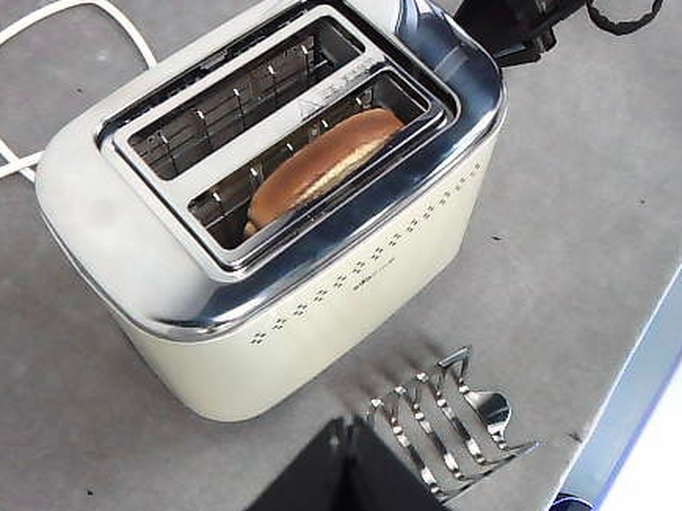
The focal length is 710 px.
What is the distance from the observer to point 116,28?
2.132 ft

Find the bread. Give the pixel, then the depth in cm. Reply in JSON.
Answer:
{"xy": [325, 165], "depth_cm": 35.9}

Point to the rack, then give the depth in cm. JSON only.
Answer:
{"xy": [442, 424], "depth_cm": 49.2}

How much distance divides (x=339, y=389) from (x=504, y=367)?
0.396 feet

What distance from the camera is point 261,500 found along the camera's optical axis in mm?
95

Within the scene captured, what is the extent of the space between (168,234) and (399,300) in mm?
199

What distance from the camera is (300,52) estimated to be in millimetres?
434

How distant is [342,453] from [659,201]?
53.8 centimetres

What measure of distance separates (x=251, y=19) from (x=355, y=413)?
26.5 cm

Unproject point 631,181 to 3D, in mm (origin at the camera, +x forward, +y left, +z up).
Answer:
(587, -237, 61)

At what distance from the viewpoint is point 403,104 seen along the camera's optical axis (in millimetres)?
408

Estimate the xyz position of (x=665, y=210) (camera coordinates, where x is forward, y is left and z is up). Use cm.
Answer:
(57.4, -26.0, 3.6)

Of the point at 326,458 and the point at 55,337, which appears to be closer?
the point at 326,458

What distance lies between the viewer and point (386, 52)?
41.0 centimetres

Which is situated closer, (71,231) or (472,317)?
(71,231)

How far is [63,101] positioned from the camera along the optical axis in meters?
0.612

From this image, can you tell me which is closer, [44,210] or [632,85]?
[44,210]

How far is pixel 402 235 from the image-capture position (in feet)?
1.302

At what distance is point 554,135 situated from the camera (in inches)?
23.90
